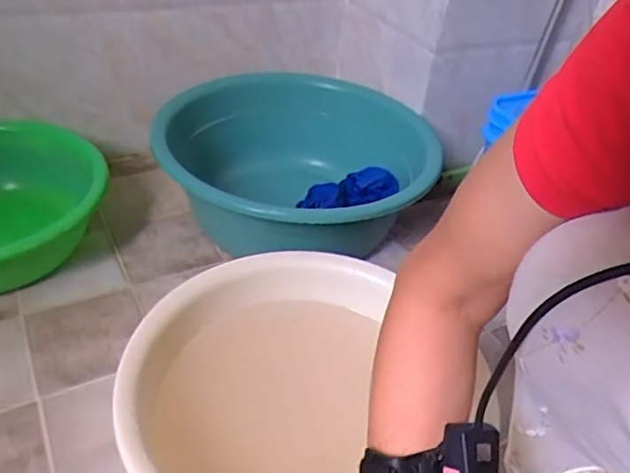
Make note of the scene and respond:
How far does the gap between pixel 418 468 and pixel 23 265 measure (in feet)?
2.00

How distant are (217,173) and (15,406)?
519mm

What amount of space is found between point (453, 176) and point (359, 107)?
0.775 ft

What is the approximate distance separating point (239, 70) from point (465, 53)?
16.16 inches

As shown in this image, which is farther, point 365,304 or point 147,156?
point 147,156

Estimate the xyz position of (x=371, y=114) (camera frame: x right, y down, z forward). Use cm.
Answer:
(11.7, -25.2, 113.4)

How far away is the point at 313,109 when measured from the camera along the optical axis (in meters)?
1.06

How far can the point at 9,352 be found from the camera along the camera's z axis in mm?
708

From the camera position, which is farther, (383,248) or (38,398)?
(383,248)

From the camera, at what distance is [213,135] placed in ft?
3.26

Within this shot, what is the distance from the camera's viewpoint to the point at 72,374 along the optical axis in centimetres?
70.8

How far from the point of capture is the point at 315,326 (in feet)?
2.33

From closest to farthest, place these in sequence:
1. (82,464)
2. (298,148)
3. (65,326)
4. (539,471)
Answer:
(539,471), (82,464), (65,326), (298,148)

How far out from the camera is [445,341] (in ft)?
1.25

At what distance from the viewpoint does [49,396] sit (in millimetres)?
674

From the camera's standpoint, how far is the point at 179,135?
92.4 cm

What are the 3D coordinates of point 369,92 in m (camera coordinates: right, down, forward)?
(0.112, -0.298, 1.135)

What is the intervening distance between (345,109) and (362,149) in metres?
0.09

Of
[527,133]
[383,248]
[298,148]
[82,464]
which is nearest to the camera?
[527,133]

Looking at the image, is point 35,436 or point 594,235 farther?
point 35,436

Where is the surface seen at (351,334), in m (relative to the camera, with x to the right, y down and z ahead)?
(0.047, 0.127, 0.710)

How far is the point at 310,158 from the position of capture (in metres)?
1.11

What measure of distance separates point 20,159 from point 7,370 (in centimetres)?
36.0
